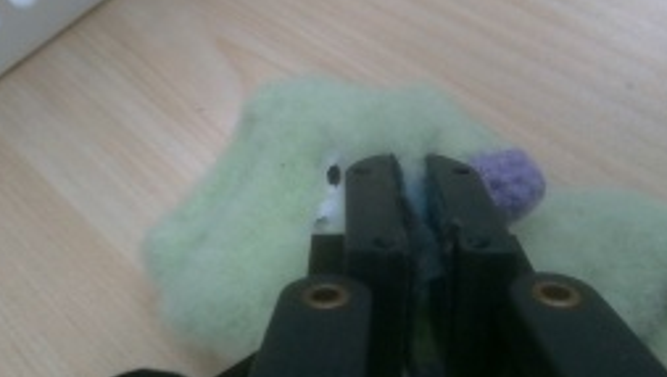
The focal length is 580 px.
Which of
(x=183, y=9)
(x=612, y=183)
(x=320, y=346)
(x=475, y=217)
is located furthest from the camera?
(x=183, y=9)

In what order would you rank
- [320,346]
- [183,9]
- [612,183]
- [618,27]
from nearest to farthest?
1. [320,346]
2. [612,183]
3. [618,27]
4. [183,9]

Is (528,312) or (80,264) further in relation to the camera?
(80,264)

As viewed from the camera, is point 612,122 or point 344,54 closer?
point 612,122

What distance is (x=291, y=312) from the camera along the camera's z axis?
0.068 metres

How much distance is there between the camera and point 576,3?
0.605 ft

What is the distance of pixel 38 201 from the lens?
17.0cm

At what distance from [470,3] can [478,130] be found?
54 mm

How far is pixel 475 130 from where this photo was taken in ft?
0.529

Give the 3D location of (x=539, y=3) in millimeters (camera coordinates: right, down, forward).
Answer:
(69, -62, 186)

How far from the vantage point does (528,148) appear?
0.161m

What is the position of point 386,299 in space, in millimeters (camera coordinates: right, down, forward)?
(7, 15, 77)

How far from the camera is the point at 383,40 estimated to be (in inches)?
7.30

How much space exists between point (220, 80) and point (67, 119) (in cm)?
5.0

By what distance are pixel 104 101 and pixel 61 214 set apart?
0.040 metres

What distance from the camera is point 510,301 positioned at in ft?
0.228

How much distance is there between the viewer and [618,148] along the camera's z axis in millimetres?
157

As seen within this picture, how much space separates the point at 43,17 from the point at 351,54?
0.337 ft

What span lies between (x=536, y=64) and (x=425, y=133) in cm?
4.6

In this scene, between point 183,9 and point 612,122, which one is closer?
point 612,122

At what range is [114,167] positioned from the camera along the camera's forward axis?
17.3 cm

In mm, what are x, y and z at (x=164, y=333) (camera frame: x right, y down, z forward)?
(-40, 34, 139)
